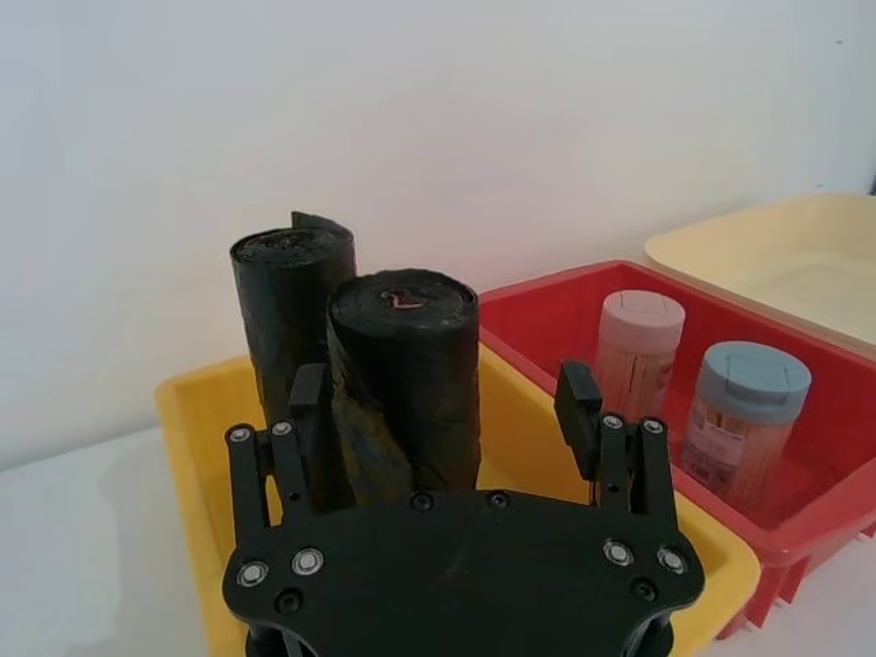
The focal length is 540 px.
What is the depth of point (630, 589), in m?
0.096
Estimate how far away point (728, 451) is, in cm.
28.0
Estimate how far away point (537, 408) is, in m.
0.275
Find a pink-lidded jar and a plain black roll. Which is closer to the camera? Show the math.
Pink-lidded jar: pixel (639, 322), depth ≈ 32.5 cm
Plain black roll: pixel (403, 327), depth ≈ 15.2 cm
Depths: 15.2 < 32.5
Closer to the camera: plain black roll
